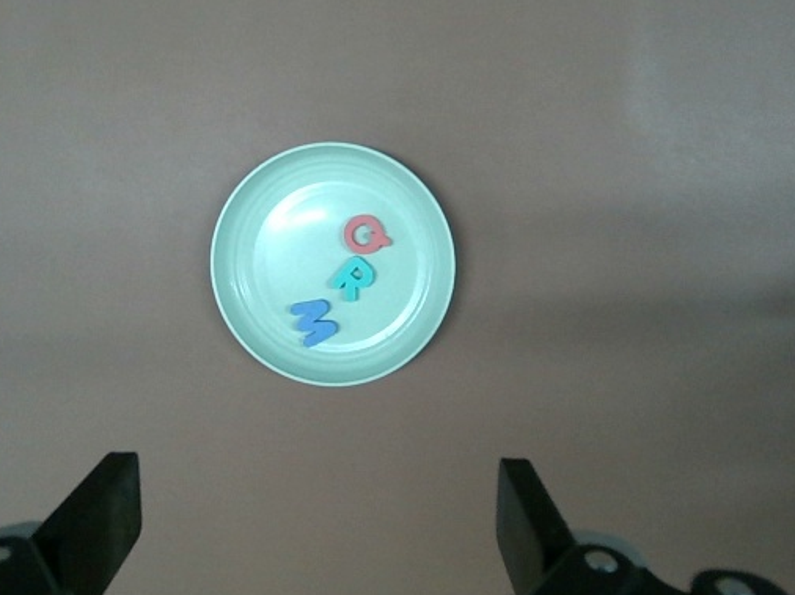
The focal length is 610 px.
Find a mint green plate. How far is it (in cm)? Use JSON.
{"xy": [282, 250], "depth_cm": 51.8}
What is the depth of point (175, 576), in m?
0.560
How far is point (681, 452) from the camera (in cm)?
51.5
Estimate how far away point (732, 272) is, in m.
0.497
